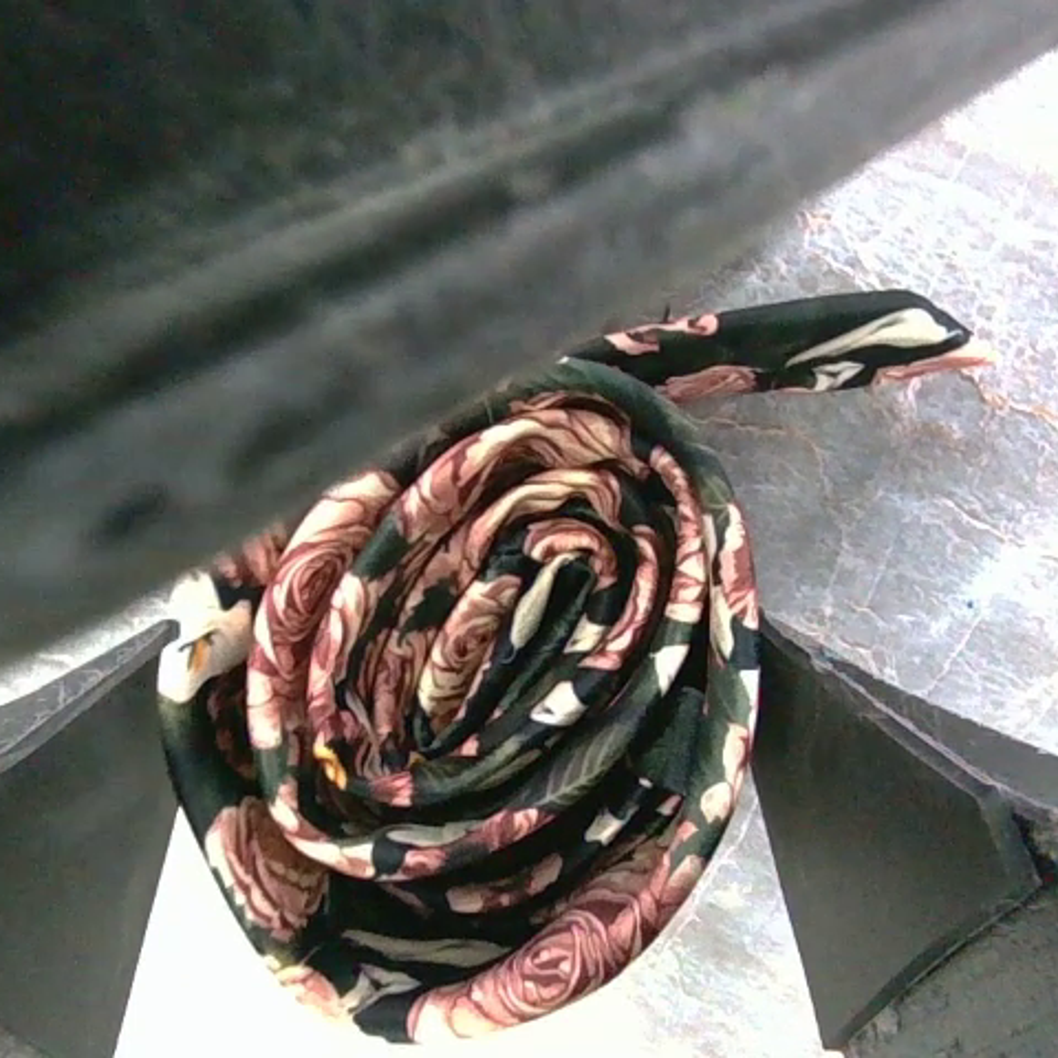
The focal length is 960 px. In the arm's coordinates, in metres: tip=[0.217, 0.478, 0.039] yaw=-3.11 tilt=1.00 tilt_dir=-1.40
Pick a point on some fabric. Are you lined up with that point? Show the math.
Fabric: at (457, 682)
Going straight down, the gripper lands at: (465, 639)
Gap right in the picture ≈ 0.006 m
Gap up in the picture ≈ -0.005 m
Picture right, in the arm's axes = (cos(yaw), sin(yaw)) = (cos(-3.11), sin(-3.11)) = (-1.000, -0.032)
Picture up, in the arm's axes = (-sin(yaw), cos(yaw)) = (0.032, -1.000)
Move = gap right × picture right + gap up × picture up = 0.006 × (-1.000, -0.032) + (-0.005) × (0.032, -1.000) = (-0.006, 0.005) m
Goal = tip + move = (0.217, 0.478) + (-0.006, 0.005) = (0.211, 0.483) m
Distance to move = √((-0.006)² + 0.005²) = 0.008 m
Lined up (within 0.02 m)? 0.008 < 0.02, so yes
